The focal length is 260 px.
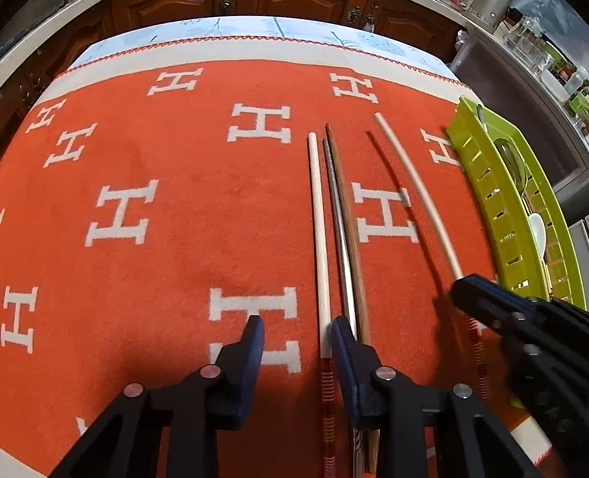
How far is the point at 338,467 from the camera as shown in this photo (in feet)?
0.322

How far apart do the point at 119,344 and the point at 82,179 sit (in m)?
0.127

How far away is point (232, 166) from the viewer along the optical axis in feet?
0.537

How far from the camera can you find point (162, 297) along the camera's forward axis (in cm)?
12.3

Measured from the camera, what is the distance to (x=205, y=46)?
0.770ft

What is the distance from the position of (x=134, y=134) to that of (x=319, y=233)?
163mm

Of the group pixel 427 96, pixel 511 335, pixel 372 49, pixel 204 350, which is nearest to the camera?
pixel 511 335

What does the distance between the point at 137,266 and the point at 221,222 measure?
0.183 ft

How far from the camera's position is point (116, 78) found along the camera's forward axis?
19.7 cm

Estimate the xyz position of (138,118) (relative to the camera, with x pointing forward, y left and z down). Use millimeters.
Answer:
(173, 130, -104)

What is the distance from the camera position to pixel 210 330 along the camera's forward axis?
4.78 inches

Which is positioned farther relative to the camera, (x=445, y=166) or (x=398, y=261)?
(x=445, y=166)

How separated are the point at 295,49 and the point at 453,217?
25.2 cm

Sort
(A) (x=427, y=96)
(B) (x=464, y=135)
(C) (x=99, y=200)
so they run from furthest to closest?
(A) (x=427, y=96) > (B) (x=464, y=135) > (C) (x=99, y=200)

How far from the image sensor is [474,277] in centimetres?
12.6

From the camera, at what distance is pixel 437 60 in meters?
0.369

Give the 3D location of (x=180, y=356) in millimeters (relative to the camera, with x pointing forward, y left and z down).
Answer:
(113, 58, 59)

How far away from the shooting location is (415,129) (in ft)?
0.721

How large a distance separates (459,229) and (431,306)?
7.5cm

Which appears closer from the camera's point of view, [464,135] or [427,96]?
[464,135]

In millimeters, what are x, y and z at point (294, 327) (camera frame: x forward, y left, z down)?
(129, 0, 46)

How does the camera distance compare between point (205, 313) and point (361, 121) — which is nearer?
point (205, 313)

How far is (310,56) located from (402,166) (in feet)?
0.582
